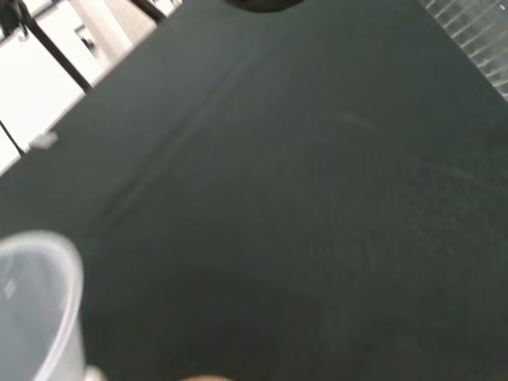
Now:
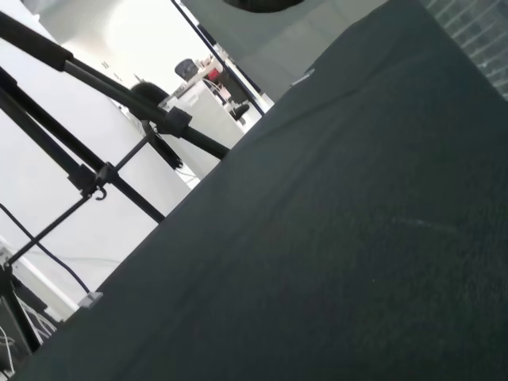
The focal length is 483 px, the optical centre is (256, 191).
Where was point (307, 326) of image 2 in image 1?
[279, 175]
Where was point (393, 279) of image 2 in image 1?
[337, 151]
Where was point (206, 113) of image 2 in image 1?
out of view
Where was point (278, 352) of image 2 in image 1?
[259, 188]
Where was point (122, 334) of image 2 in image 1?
[104, 171]
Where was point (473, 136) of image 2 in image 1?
[394, 64]
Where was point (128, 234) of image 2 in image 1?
[7, 74]
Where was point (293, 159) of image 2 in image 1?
[246, 47]
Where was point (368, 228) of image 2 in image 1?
[319, 117]
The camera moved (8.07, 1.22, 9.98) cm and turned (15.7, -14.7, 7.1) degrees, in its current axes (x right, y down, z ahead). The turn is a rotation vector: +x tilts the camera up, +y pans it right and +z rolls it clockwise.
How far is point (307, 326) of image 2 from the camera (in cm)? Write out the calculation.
Same point in image 1: (279, 175)
Lens distortion: small
With the camera's turn undone = (279, 175) rotated by (-15.7, 14.7, -7.1) degrees = (417, 301)
Shift in x = 417 − 307 = 110 px
Pixels from centre = 417 − 256 = 161 px
Depth = (focal length × move right − pixels from centre × move ahead) / shift = (483 × 8.07 − 161 × 9.98) / 110 = (3897.81 − 1606.78) / 110 = 2291.03 / 110 = 20.8 cm
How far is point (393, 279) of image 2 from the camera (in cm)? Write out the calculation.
Same point in image 1: (337, 151)
Lens distortion: small
With the camera's turn undone = (337, 151) rotated by (-15.7, 14.7, -7.1) degrees = (478, 268)
Shift in x = 478 − 393 = 85 px
Pixels from centre = 478 − 256 = 222 px
Depth = (focal length × move right − pixels from centre × move ahead) / shift = (483 × 8.07 − 222 × 9.98) / 85 = (3897.81 − 2215.56) / 85 = 1682.25 / 85 = 19.8 cm
